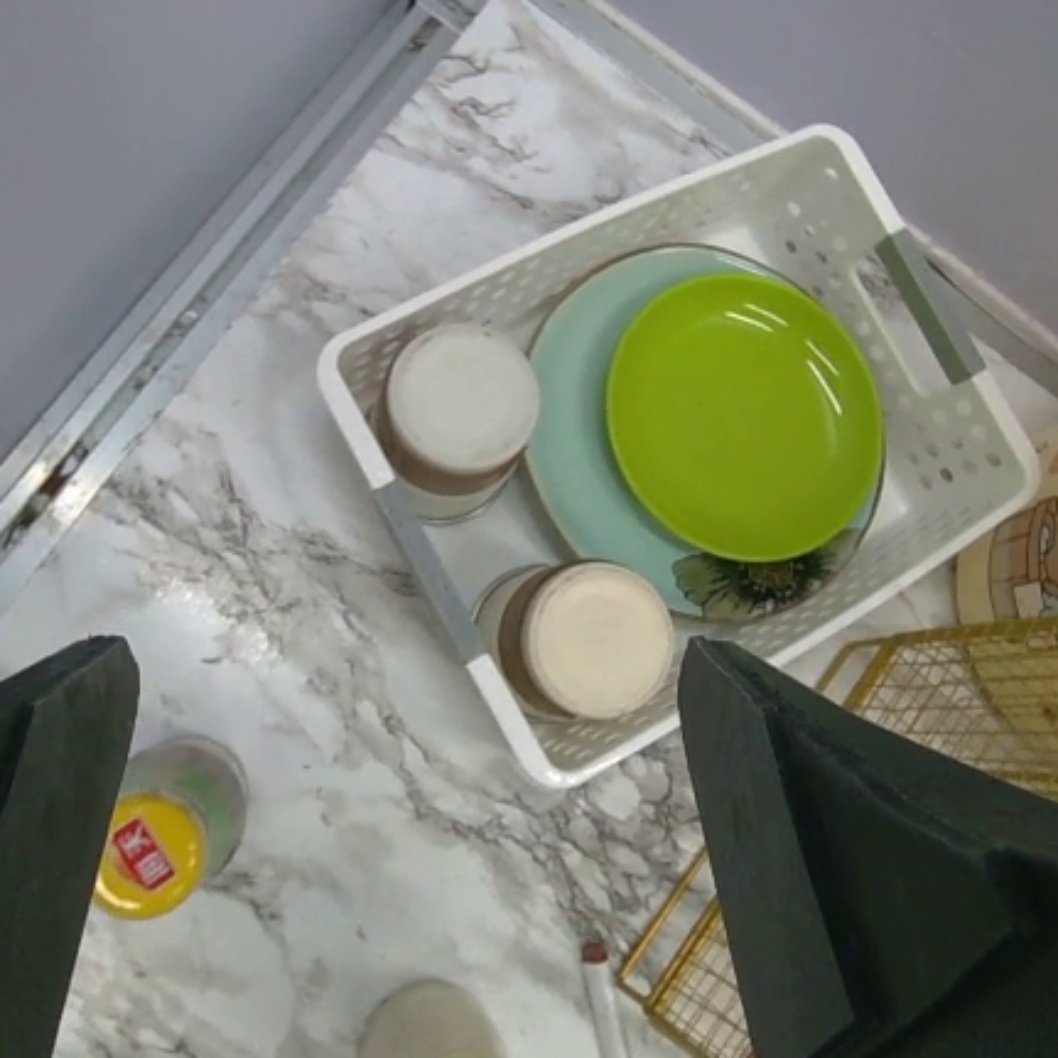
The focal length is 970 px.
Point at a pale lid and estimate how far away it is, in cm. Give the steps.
Location: (460, 386)
Edges: (393, 365), (532, 434)
Span in the image = sqrt((532 - 393)^2 + (434 - 365)^2) = 155 px
Physical span ≈ 6.5 cm
Distance from the camera = focal length * physical span / span in the image = 970 * 6.5 / 155 = 40.7 cm
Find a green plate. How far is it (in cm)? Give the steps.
Location: (745, 416)
Edges: (745, 276), (745, 560)
Span in the image = 560 - 276 = 284 px
Physical span ≈ 15.1 cm
Distance from the camera = focal length * physical span / span in the image = 970 * 15.1 / 284 = 51.6 cm
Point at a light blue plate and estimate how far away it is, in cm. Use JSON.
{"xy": [585, 497], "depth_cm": 48.1}
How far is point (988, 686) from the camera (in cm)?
51.4
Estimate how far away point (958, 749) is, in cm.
51.8
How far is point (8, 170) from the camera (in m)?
0.334
